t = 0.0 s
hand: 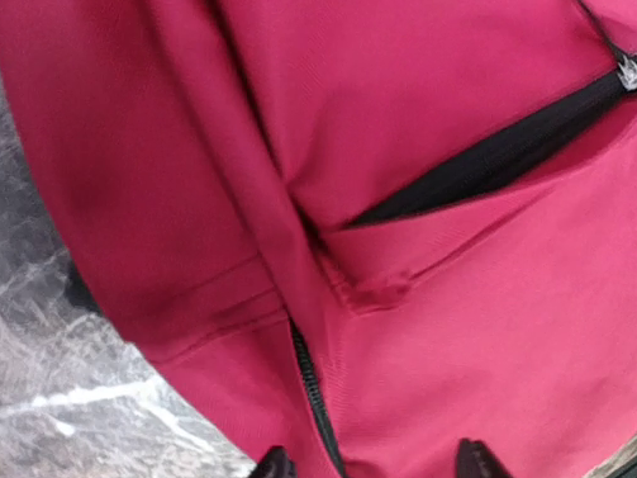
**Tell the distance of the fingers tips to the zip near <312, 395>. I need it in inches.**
around 2.3 inches

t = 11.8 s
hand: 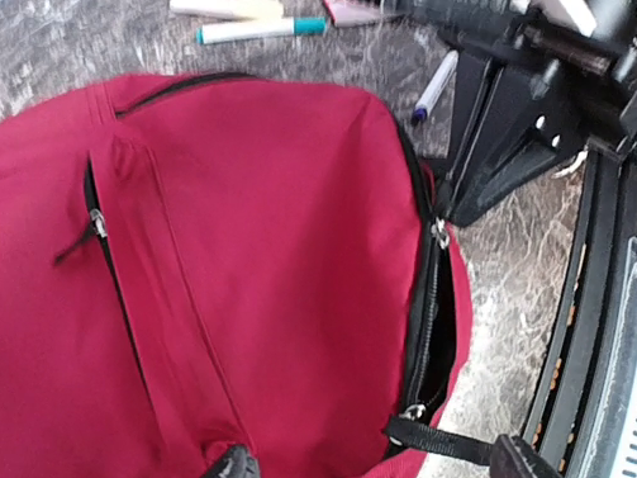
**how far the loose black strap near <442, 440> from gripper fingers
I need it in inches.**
around 3.0 inches

